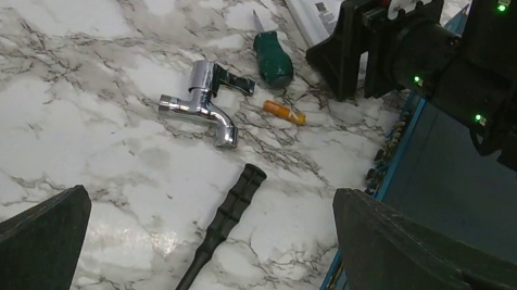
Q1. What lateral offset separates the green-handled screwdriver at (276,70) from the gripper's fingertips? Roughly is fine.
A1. 0.05 m to the right

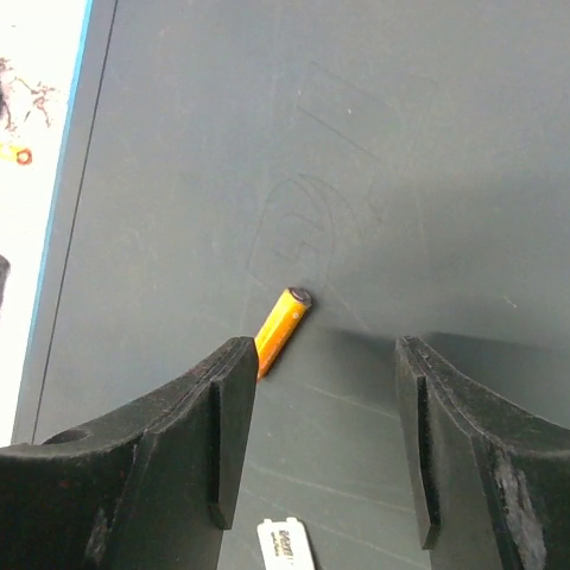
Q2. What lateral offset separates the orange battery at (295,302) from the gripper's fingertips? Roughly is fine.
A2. 0.01 m to the left

